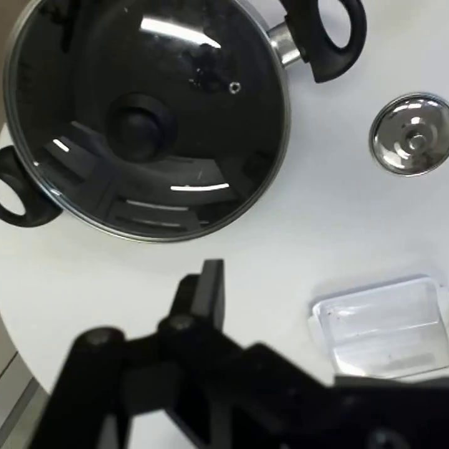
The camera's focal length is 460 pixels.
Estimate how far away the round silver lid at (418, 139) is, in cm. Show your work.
Actual size ≈ 9.1 cm
Edge pixels: (392, 101), (436, 166)
Size in the image = √((436 − 392)² + (166 − 101)²) = 78 px
Depth = focal length × actual size ÷ size in the image = 460 × 9.1 ÷ 78 = 53.7 cm
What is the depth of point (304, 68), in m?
0.486
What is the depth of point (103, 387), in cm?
9.1
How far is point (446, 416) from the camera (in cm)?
8.8
